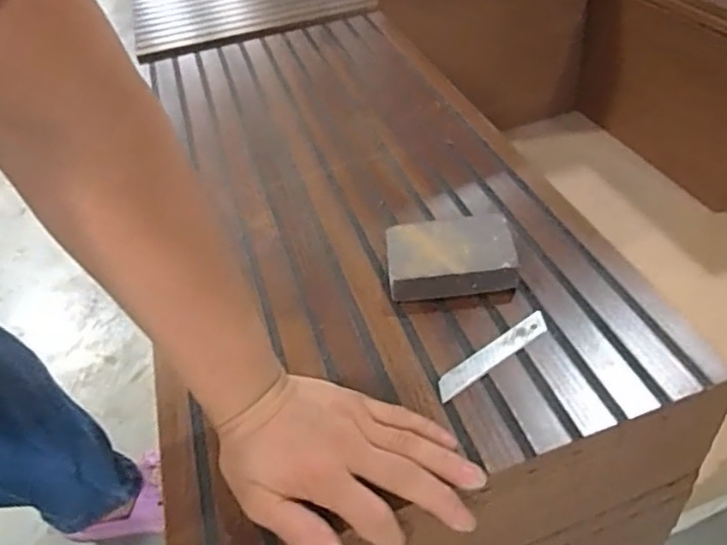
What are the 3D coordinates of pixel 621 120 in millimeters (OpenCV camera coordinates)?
(473, -279, 1094)

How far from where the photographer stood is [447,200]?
56.5cm

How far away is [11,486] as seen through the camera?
2.125ft

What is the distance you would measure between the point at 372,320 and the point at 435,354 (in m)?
0.061

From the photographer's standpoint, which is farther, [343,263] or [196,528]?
[343,263]

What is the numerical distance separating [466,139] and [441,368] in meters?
0.308

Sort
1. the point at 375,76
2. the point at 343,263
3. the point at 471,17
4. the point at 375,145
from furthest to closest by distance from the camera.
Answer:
1. the point at 471,17
2. the point at 375,76
3. the point at 375,145
4. the point at 343,263

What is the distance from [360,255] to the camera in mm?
523

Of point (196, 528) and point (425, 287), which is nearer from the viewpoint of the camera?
point (196, 528)

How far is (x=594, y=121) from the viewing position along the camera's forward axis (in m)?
1.147

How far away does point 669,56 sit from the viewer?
94.9cm

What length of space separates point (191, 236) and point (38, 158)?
0.070 metres

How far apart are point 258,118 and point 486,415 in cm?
47.9

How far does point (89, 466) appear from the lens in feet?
2.237

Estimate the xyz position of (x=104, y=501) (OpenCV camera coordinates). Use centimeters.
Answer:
(-30.0, 26.6, 73.9)

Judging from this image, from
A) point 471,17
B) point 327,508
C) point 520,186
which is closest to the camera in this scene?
point 327,508

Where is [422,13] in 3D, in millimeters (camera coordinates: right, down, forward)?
(106, -466, 1102)

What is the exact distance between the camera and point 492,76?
1.171 meters

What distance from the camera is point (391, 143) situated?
0.660 meters

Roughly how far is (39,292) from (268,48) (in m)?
0.716

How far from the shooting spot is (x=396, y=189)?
0.596 m

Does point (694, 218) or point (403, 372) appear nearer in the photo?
point (403, 372)

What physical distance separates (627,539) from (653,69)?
776 millimetres
